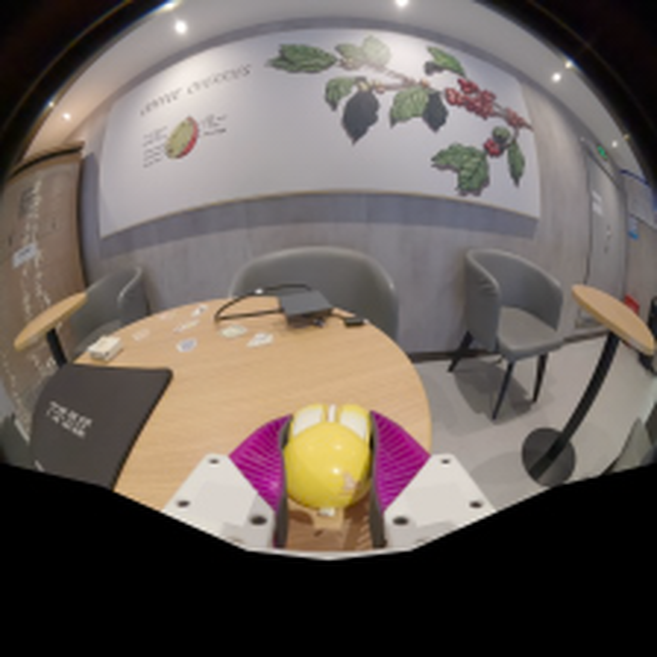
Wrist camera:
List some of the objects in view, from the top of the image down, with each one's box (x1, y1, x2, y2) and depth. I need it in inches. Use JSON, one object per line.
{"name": "gray armchair", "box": [229, 246, 399, 340], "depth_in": 43.5}
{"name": "gray armchair", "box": [449, 249, 563, 419], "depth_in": 53.0}

